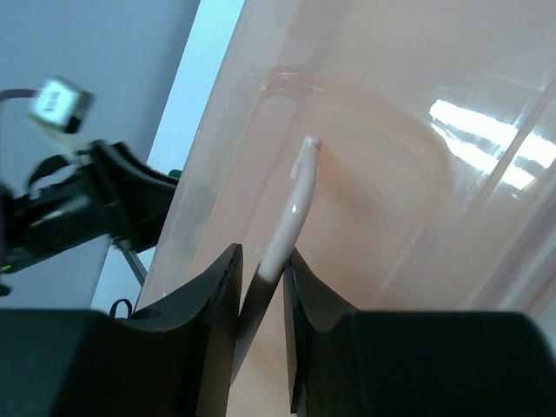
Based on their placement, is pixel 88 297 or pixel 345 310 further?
pixel 88 297

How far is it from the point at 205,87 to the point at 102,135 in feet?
0.835

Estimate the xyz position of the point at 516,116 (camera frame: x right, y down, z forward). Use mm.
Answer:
(115, -47, 162)

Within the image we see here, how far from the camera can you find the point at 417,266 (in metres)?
0.186

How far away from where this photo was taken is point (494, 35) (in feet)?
0.555

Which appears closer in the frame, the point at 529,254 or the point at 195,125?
the point at 529,254

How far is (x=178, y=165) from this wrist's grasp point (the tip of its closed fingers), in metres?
0.544

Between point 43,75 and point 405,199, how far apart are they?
2.178ft

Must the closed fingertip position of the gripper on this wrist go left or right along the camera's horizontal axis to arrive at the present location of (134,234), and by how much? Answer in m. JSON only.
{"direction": "left", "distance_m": 0.119}

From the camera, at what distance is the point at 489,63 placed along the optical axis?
6.70 inches

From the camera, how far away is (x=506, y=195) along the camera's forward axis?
0.532 ft

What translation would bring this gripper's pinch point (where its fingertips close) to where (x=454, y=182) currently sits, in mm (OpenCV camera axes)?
(98, -33, 26)

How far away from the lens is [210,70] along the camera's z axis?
60.1cm

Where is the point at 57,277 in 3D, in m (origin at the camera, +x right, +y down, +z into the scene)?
(-0.521, 0.151, 0.795)

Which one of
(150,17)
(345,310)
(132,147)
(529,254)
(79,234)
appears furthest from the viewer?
(132,147)

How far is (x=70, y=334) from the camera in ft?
0.105

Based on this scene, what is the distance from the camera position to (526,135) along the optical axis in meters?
0.159

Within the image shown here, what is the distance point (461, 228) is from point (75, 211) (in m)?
0.289

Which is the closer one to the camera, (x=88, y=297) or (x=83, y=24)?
(x=83, y=24)

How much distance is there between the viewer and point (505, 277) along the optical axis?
165 millimetres

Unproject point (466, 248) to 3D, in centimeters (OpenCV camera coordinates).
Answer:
(9.6, 1.7, 17.2)

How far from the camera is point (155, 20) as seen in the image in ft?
2.127

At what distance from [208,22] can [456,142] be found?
1.926 feet

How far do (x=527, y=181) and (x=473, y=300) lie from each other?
0.207ft

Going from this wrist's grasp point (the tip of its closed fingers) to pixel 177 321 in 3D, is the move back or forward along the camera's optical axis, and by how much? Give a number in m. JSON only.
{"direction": "back", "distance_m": 0.083}

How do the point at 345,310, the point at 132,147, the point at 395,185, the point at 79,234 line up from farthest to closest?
the point at 132,147
the point at 79,234
the point at 395,185
the point at 345,310

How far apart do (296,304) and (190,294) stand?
0.028m
